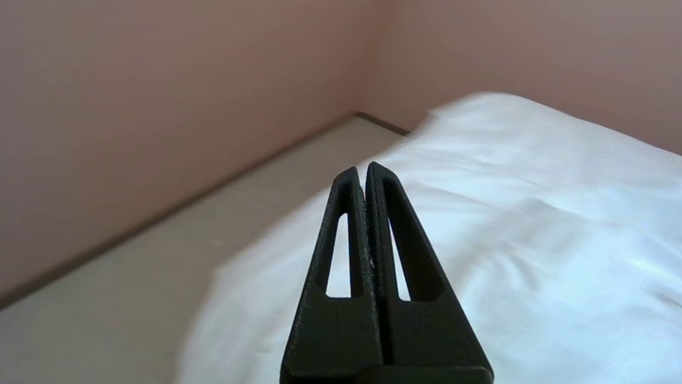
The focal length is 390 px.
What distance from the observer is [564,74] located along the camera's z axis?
2.19 m

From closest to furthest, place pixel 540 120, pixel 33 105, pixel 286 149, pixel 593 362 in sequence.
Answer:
pixel 593 362, pixel 33 105, pixel 540 120, pixel 286 149

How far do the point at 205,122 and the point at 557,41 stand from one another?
1894mm

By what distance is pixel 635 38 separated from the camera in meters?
2.00

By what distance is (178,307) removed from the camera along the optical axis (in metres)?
1.08

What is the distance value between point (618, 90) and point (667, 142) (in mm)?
377

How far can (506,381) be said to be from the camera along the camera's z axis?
404 mm

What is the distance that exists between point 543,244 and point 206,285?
0.98m

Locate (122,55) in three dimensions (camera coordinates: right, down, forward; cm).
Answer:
(-54.1, -33.7, 95.2)

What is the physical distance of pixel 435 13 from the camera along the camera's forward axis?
91.72 inches

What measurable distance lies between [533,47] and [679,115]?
2.627 ft

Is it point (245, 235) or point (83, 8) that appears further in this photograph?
point (245, 235)

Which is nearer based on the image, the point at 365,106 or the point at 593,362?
the point at 593,362

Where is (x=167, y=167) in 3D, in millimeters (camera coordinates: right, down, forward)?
(-569, -81, 1264)

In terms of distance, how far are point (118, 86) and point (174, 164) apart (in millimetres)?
355

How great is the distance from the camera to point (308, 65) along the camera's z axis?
180.4cm

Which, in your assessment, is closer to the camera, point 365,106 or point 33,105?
point 33,105

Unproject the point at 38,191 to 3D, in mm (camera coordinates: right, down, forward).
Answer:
(-721, -2, 906)

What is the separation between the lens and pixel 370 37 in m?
2.32

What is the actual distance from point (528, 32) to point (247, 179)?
5.633 feet

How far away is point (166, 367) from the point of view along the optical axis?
0.93m

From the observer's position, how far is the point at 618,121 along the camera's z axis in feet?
7.12

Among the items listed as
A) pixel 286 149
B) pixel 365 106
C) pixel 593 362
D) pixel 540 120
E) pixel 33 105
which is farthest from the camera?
pixel 365 106
